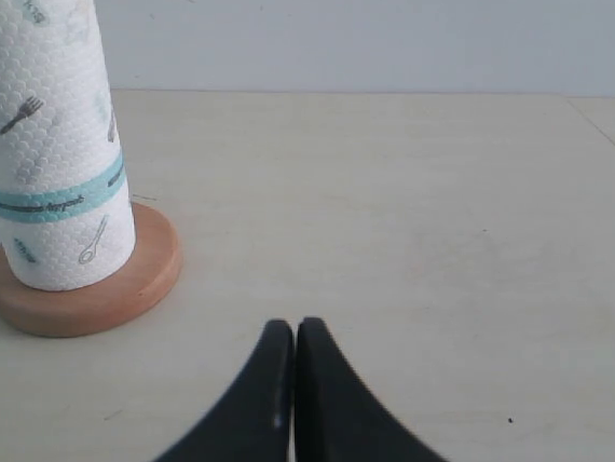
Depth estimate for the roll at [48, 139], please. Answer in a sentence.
In this image, the depth of the roll at [48, 139] is roughly 27.0 cm.

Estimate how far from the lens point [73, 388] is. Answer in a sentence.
Point [73, 388] lies at roughly 30.9 cm from the camera.

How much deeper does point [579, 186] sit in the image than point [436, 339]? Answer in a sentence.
From the camera, point [579, 186] is more distant than point [436, 339] by 15.9 cm.

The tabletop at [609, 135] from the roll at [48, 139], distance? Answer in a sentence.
From the tabletop at [609, 135] to the roll at [48, 139] it is 57.1 cm.

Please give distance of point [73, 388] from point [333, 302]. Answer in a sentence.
The straight-line distance between point [73, 388] and point [333, 302] is 16.9 cm.

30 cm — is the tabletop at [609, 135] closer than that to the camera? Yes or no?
no

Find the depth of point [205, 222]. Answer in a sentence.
Seen from the camera, point [205, 222] lies at a depth of 44.1 cm.

